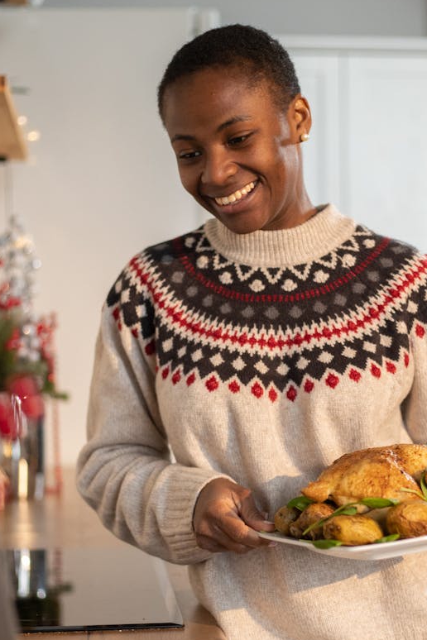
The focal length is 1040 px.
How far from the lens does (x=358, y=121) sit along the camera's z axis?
10.5ft

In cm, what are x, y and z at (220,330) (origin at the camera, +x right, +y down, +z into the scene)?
(1, 1, 111)

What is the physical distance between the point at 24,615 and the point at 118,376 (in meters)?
0.27

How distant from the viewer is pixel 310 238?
116 centimetres

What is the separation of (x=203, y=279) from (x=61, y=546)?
0.67 metres

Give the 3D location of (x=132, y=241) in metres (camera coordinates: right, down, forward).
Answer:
(-0.21, -0.21, 2.79)

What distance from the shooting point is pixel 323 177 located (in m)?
3.19

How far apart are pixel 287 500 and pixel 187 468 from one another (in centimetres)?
11

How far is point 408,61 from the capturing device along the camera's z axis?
10.5 ft

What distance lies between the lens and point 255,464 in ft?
3.50

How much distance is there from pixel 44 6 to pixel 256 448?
2.95m

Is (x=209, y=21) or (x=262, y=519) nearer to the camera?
(x=262, y=519)

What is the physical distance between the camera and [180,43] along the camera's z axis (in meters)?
2.81

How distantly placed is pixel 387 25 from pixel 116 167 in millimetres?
1432

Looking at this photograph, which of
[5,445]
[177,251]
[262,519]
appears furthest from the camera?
[5,445]

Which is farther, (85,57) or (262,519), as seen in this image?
(85,57)

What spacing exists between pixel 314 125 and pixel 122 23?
684mm

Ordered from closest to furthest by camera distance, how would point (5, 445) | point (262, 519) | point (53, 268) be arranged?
point (262, 519)
point (5, 445)
point (53, 268)

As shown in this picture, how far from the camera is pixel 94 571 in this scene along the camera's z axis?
137 cm

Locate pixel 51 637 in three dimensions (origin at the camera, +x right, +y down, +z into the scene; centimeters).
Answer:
(-15, 30, 98)

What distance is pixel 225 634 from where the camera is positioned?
1045mm

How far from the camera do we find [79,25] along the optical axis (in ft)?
9.15

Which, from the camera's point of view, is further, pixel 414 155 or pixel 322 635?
pixel 414 155
